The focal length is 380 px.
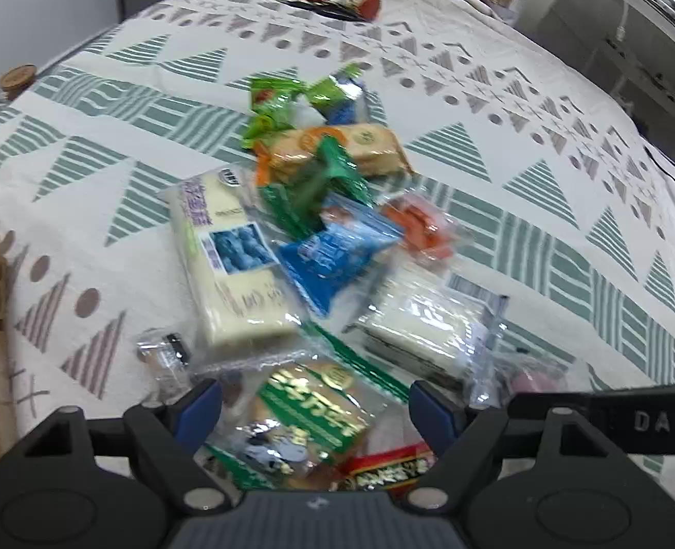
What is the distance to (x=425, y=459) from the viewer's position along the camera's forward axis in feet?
0.47

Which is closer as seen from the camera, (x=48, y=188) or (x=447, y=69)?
(x=48, y=188)

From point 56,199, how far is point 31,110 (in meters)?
0.16

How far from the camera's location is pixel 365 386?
16.2 cm

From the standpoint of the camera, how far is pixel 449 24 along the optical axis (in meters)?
0.47

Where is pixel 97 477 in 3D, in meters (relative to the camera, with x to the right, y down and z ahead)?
(-0.045, 0.038, 0.054)

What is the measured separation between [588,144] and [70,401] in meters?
0.53

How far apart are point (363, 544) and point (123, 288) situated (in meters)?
0.19

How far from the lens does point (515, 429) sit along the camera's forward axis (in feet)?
0.28

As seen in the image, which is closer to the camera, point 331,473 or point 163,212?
point 331,473

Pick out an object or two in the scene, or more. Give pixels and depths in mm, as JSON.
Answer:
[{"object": "white wafer pack", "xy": [423, 329], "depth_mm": 180}, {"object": "long cream bar", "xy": [228, 261], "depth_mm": 173}, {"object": "blue packet", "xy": [331, 255], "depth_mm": 193}, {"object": "green biscuit packet", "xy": [311, 420], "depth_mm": 140}, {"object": "red packet", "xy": [388, 469], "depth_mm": 142}]

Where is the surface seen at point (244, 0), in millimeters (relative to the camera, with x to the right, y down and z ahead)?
(-120, -377, 414)

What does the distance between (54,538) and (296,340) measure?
134 mm

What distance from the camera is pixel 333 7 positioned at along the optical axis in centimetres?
42.6

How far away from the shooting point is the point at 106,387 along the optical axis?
0.16 m

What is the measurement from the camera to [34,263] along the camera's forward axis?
0.596 feet

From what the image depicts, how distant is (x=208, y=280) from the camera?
0.539 feet

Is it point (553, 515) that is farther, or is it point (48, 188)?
point (48, 188)
